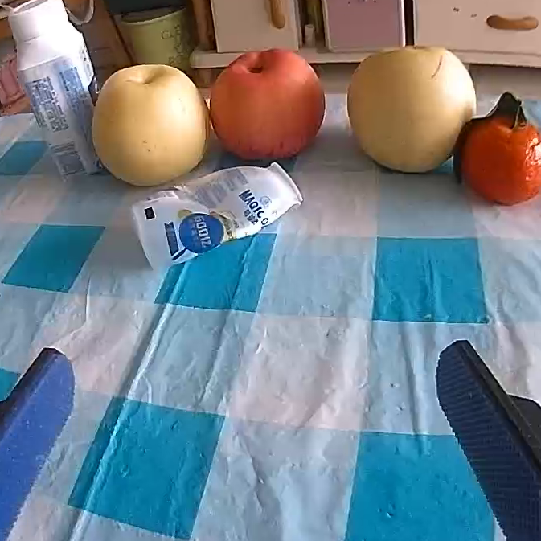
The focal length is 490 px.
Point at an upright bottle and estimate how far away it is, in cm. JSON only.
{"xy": [52, 86], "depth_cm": 30.4}
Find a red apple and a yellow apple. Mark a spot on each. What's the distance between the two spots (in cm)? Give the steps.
Red apple: pixel (265, 102), depth ≈ 29.3 cm
Yellow apple: pixel (149, 122), depth ≈ 28.9 cm
Gap in the image plane ≈ 7.1 cm
Depth gap = 29.3 - 28.9 = 0.4 cm
Straight-line distance = √(gap in the image plane² + depth gap²) = √(7.1² + 0.4²) = 7.1 cm
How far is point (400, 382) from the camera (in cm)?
19.0
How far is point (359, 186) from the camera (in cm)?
29.3
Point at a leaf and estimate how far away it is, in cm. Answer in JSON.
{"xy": [504, 110], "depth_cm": 24.7}
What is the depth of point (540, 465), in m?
0.06
